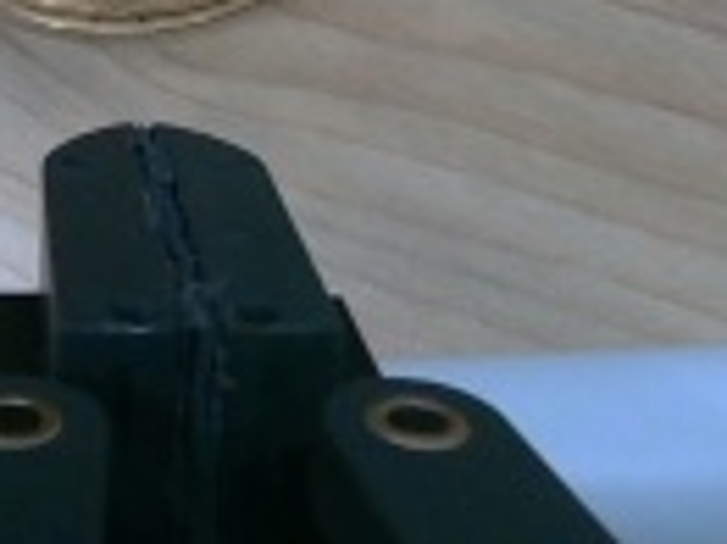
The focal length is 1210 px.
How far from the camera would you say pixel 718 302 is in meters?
0.146

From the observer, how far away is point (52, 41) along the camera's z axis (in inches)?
5.99

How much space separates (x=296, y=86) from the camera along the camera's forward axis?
0.500 feet

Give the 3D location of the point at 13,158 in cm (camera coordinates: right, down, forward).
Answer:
(-4.3, -1.4, 14.4)

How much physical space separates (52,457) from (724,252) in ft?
0.327

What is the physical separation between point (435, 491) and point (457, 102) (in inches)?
3.58

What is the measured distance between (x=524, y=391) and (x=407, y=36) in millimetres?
68

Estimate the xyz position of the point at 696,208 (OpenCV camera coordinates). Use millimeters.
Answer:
(36, -8, 151)

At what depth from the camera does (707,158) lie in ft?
0.504

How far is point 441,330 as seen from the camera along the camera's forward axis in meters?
0.140

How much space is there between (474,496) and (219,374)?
1.8 cm

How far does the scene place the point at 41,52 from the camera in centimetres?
15.1

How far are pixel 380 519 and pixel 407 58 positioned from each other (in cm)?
9.8

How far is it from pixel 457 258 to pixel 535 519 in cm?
7.8

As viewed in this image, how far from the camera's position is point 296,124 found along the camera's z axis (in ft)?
0.492

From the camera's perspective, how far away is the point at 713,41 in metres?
0.161

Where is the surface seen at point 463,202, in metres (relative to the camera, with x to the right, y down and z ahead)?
(0.011, -0.008, 0.148)

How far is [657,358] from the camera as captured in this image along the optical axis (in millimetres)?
107

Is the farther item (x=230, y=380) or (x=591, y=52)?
(x=591, y=52)
